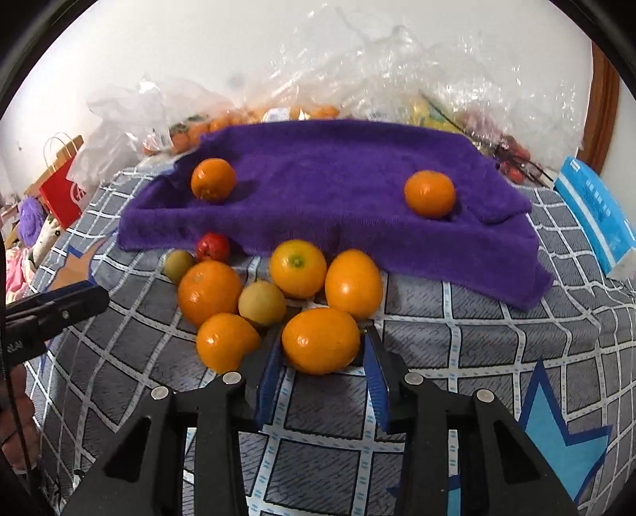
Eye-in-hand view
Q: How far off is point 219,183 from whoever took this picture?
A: 19.5 centimeters
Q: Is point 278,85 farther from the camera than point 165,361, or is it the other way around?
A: point 278,85
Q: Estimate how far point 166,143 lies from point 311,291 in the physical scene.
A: 39.7 centimeters
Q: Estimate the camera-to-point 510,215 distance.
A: 14.9 centimeters
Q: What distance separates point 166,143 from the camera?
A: 31.9 centimeters
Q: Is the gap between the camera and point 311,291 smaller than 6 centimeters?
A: no
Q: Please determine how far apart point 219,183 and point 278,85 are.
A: 25.6 centimeters
